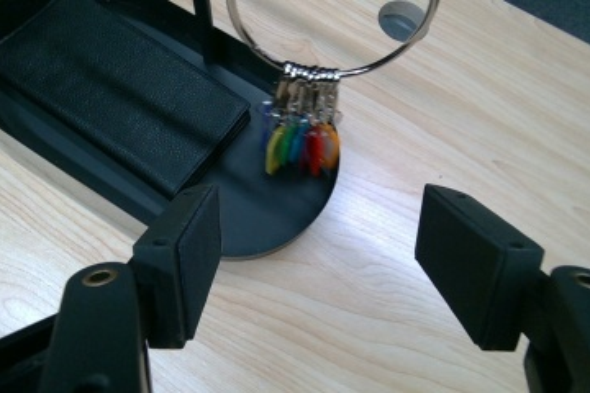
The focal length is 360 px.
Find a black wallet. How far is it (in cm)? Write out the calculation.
Pixel: (153, 110)
Edge pixels: (26, 23), (217, 156)
Apparent size = sqrt((217 - 26)^2 + (156 - 23)^2) = 233 px
Physical size ≈ 18.9 cm
Distance = focal length * physical size / apparent size = 360 * 18.9 / 233 = 29.2 cm
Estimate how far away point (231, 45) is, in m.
0.285
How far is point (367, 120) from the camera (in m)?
0.305
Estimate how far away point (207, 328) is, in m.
0.245
